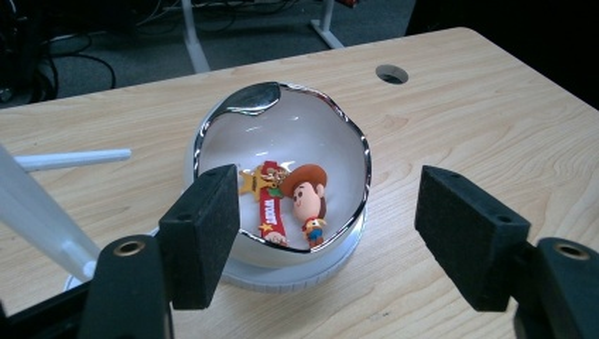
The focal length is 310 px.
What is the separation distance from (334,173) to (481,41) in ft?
1.57

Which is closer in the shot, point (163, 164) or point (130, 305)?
point (130, 305)

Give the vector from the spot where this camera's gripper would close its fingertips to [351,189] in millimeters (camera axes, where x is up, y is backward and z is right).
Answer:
(-8, -122, 30)

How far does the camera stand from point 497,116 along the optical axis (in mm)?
415

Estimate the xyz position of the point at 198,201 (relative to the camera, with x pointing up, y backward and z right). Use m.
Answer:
(-0.008, -0.077, -0.025)

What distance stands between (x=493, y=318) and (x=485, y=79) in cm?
36.6

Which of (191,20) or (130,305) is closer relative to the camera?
(130,305)

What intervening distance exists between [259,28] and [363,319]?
1.82 m

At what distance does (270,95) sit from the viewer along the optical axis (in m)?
0.21

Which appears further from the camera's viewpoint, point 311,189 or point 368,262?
point 368,262

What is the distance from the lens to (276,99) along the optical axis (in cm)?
20.7

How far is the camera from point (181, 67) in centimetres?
146.4

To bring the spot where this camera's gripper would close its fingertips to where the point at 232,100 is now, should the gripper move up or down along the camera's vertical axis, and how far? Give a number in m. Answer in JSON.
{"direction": "up", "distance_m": 0.052}

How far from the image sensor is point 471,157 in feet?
1.18

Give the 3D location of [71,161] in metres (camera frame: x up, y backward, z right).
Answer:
(0.004, -0.148, -0.111)

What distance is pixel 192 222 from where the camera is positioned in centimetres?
6.8

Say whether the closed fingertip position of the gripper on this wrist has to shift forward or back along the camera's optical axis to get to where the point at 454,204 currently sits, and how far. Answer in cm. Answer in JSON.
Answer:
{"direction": "back", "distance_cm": 3.2}

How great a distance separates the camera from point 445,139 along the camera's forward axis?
0.37m

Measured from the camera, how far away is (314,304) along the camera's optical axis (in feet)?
0.78

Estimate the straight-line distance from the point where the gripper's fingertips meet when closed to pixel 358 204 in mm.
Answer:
110

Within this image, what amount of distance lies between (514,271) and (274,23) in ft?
6.55

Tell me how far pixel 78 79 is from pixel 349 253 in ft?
5.09

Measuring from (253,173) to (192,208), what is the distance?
0.19m

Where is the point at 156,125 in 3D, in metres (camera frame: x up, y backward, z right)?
(0.050, -0.339, -0.159)

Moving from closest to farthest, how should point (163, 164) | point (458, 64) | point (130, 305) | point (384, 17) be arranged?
point (130, 305) → point (163, 164) → point (458, 64) → point (384, 17)

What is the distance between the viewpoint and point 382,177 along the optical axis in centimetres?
32.7

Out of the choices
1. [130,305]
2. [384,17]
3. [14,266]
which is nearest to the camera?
[130,305]
